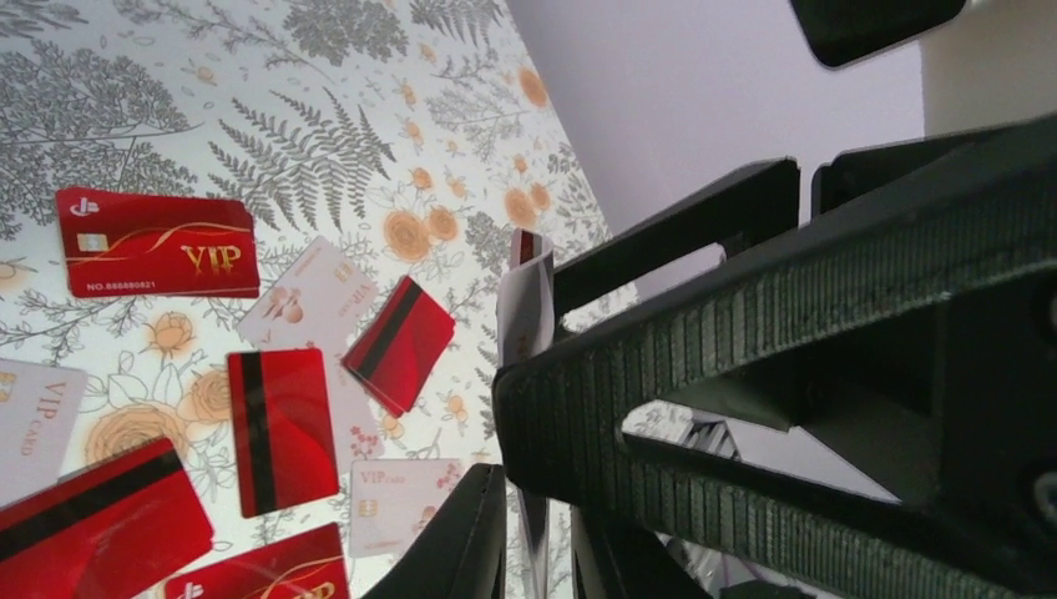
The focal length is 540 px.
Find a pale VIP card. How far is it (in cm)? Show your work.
Pixel: (41, 389)
Endpoints: (43, 366), (43, 488)
Span in the image = 488 − 366 = 122 px
Physical span ≈ 5.0 cm
Distance from the camera = focal length × physical span / span in the image = 540 × 5.0 / 122 = 22.1 cm
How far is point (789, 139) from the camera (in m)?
0.562
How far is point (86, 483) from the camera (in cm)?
22.7
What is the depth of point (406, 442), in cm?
35.4
